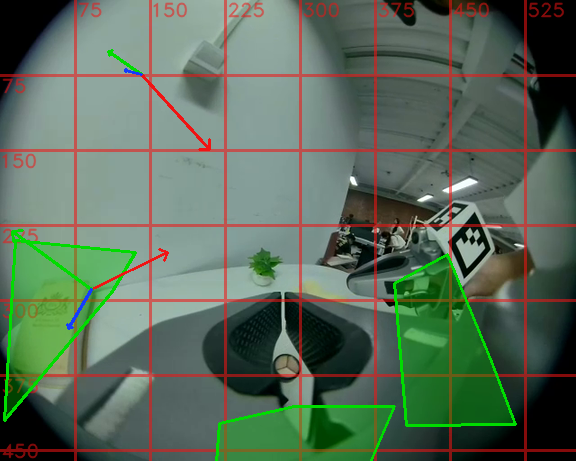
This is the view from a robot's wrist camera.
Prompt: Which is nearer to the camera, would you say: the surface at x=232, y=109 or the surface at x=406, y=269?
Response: the surface at x=406, y=269

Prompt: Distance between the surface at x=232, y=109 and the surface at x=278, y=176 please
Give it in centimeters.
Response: about 31.6cm

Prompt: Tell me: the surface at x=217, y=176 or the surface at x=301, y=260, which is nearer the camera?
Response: the surface at x=217, y=176

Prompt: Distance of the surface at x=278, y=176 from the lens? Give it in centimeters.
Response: about 56.9cm

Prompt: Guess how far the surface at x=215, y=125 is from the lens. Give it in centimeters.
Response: about 29.3cm

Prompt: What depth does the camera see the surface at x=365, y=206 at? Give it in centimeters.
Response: about 445.3cm

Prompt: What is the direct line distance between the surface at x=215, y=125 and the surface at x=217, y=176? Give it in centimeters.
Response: about 14.5cm

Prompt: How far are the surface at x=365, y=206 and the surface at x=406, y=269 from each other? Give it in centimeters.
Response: about 519.2cm

